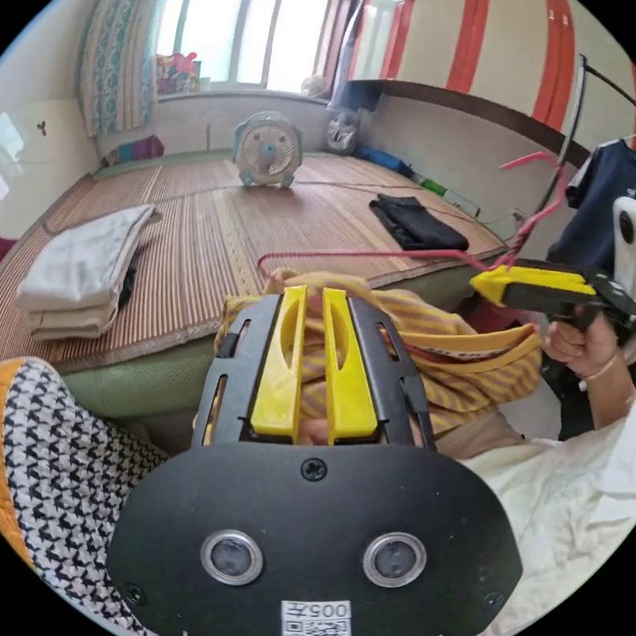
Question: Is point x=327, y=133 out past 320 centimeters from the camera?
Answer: No.

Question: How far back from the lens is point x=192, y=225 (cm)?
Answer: 68.6

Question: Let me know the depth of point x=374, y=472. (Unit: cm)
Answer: 4.9

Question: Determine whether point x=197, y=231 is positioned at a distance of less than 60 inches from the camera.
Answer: Yes.

